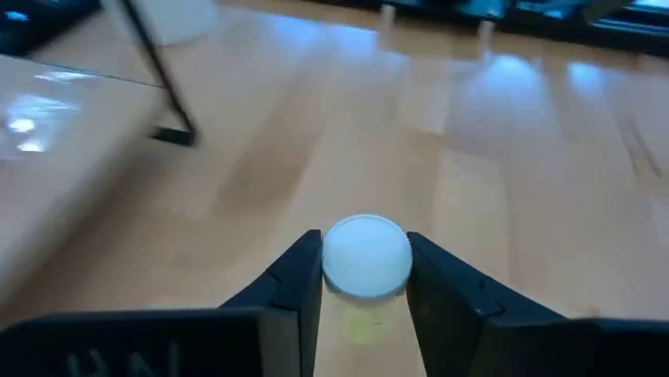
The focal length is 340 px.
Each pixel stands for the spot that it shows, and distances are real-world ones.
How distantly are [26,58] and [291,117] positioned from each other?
10.24 inches

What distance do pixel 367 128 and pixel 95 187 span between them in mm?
183

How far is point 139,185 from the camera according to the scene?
0.738ft

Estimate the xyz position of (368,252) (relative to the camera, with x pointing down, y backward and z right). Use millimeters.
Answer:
(17, -92, 8)

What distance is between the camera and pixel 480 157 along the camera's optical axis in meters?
0.252

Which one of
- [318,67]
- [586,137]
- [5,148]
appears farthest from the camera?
[318,67]

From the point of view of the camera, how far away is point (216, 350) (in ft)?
0.116

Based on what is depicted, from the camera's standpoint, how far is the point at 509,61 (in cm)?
33.8

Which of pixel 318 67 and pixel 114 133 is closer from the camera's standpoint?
pixel 114 133

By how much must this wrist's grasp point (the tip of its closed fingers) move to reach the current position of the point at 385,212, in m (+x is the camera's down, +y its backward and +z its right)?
(-0.006, -0.109, 0.021)

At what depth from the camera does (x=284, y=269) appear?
3.01 inches

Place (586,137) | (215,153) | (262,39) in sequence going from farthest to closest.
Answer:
(262,39), (586,137), (215,153)

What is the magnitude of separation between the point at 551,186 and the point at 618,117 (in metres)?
0.120

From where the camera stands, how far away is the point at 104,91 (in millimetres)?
213

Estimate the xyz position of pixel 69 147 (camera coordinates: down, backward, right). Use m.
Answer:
(-0.024, -0.183, -0.147)

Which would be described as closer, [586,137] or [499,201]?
[499,201]

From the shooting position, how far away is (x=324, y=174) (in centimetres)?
23.7

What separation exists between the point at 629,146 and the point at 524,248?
150 mm

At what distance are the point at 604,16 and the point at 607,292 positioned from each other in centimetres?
32.3

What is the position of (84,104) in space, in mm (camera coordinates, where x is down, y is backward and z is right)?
(-53, -205, -155)

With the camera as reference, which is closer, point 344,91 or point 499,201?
point 499,201

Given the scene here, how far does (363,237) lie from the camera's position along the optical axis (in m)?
0.095

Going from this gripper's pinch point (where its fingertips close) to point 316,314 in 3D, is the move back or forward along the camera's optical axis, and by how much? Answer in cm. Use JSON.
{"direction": "back", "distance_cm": 3.9}

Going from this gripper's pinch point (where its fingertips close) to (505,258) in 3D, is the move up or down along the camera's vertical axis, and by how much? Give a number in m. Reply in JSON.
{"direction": "down", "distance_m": 0.020}

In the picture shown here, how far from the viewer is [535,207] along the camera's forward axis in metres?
0.224

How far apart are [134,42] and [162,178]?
0.624 feet

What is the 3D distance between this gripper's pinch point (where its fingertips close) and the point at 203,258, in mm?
124
